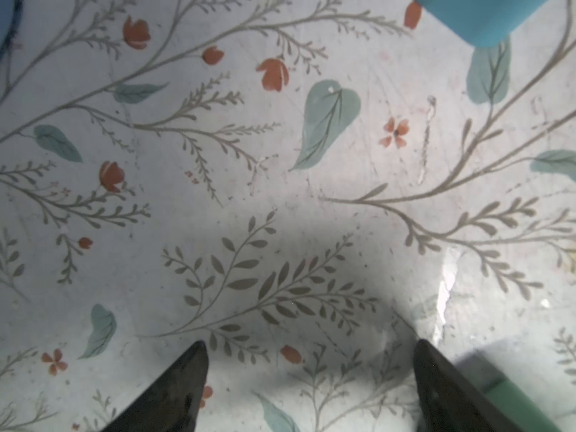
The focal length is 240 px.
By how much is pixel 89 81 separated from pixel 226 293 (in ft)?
0.32

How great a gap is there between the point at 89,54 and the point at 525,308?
193 mm

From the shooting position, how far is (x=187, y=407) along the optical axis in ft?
0.28

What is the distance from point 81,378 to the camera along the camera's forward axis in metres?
0.12

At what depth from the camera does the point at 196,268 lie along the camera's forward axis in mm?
106

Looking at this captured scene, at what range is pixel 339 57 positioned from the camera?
3.42 inches

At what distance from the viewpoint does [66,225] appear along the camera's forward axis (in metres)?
0.12

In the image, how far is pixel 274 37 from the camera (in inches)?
3.55

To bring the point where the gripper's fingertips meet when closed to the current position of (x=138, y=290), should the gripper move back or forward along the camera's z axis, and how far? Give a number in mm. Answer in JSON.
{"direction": "forward", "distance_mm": 19}

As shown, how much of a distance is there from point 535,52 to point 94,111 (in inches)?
6.51

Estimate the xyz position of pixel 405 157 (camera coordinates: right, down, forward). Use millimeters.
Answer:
(44, -20, 86)

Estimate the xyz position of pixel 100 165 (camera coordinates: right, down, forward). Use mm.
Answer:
(-77, -20, 109)

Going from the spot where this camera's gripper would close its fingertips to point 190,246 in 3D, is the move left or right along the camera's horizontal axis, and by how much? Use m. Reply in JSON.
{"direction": "left", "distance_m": 0.048}

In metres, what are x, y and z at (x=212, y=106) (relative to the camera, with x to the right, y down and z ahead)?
(-0.029, -0.040, 0.097)

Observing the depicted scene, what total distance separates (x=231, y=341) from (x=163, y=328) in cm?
3.1

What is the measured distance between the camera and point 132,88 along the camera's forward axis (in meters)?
0.10

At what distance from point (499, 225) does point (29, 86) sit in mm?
193

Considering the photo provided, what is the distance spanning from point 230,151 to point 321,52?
0.159 ft

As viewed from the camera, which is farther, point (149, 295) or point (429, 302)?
point (149, 295)

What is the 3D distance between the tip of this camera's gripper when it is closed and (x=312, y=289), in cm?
2.3

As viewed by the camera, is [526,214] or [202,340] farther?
[202,340]

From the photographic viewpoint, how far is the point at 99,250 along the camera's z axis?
0.11 meters

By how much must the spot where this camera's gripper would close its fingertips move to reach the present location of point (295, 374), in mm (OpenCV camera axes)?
(-4, 12, 10)

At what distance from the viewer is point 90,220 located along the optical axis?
0.11 m

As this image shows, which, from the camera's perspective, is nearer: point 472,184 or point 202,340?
point 472,184
